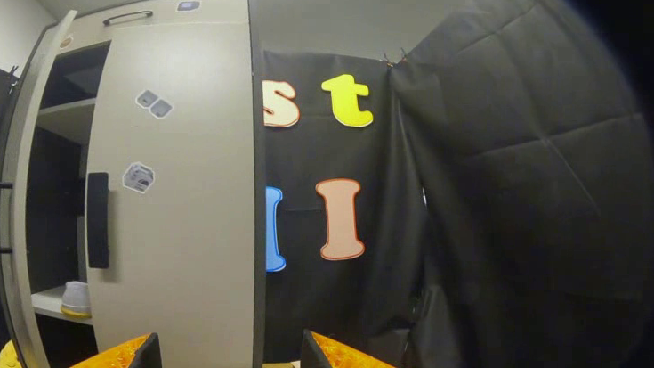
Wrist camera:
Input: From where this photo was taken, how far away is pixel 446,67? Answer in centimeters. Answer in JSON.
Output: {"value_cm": 88.7}
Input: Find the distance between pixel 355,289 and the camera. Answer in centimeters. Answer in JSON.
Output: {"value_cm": 99.6}
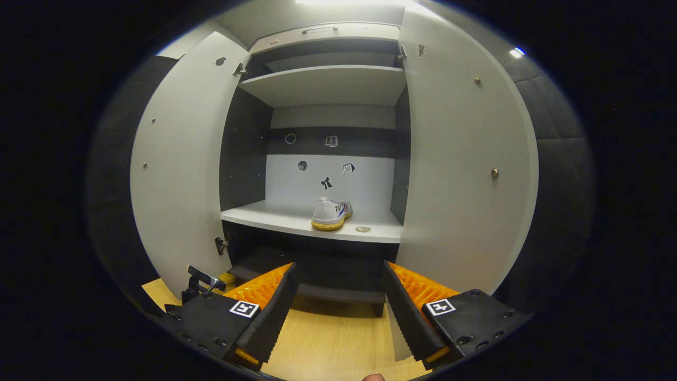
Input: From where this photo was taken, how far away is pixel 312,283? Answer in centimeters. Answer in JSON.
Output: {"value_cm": 37.1}
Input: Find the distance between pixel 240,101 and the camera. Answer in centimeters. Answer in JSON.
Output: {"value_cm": 36.8}
